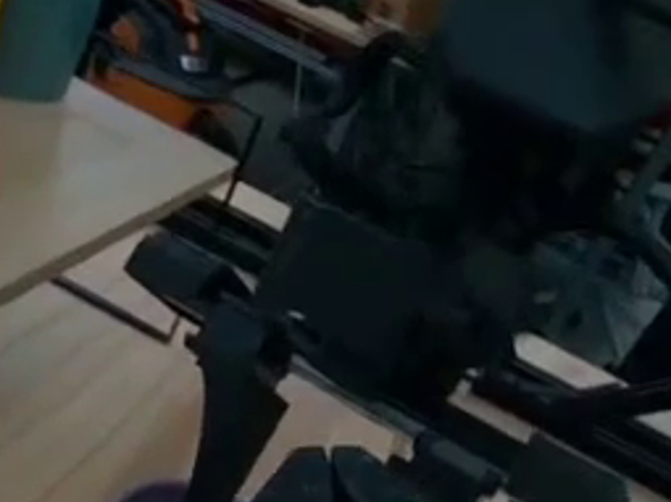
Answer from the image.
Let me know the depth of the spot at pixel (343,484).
Around 3.6 inches.
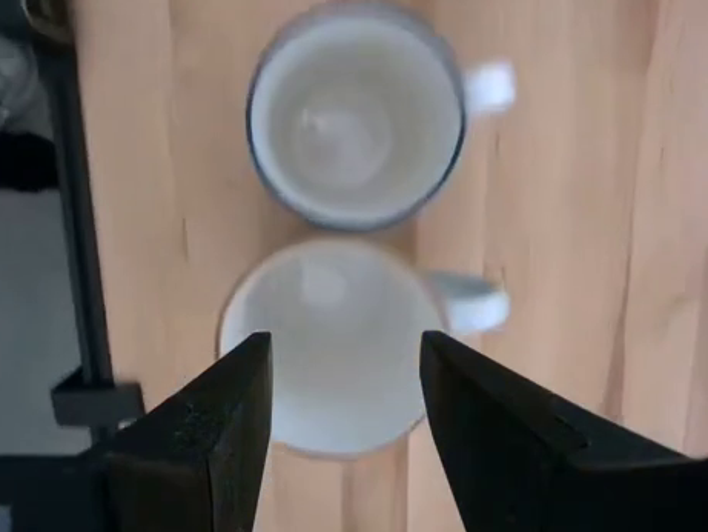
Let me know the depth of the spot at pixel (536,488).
Around 2.6 inches.
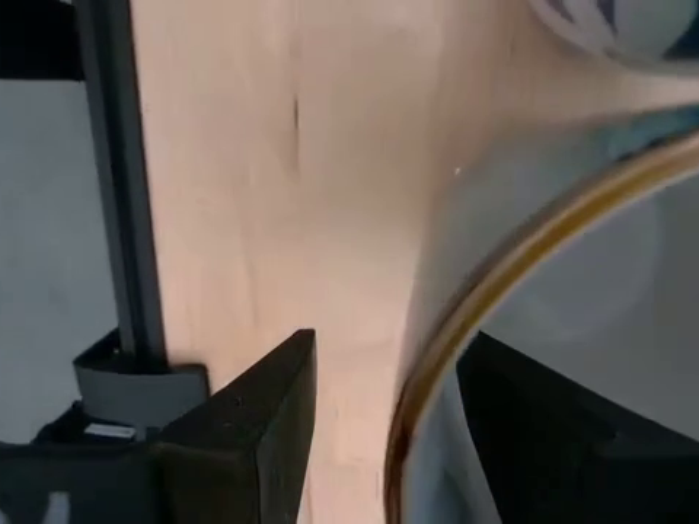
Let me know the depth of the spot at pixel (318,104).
Around 6.0 inches.
